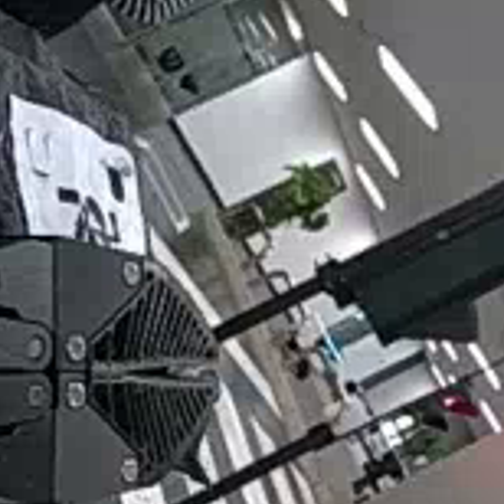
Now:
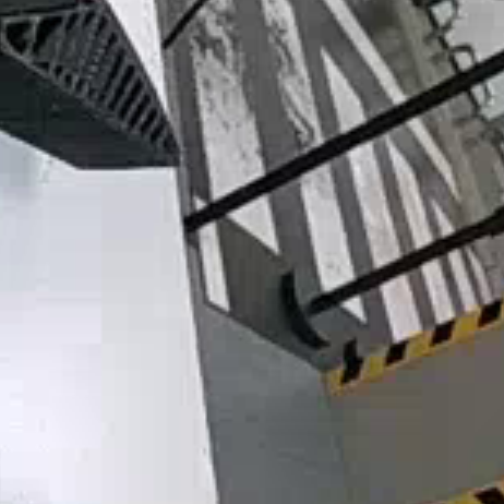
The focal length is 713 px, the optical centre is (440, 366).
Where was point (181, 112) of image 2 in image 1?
out of view
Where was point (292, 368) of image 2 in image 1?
out of view
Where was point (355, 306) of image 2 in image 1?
out of view
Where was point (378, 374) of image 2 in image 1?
out of view
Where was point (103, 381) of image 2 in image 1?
out of view
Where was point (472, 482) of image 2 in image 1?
out of view
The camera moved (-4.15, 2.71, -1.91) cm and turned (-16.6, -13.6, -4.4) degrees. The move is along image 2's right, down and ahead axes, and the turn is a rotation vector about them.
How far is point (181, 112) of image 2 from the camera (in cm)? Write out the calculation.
Match in image 1: out of view, so can't triangulate
Estimated depth ≈ 243.0 cm
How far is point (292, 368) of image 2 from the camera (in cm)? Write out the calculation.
Match in image 1: out of view, so can't triangulate
Estimated depth ≈ 248.1 cm
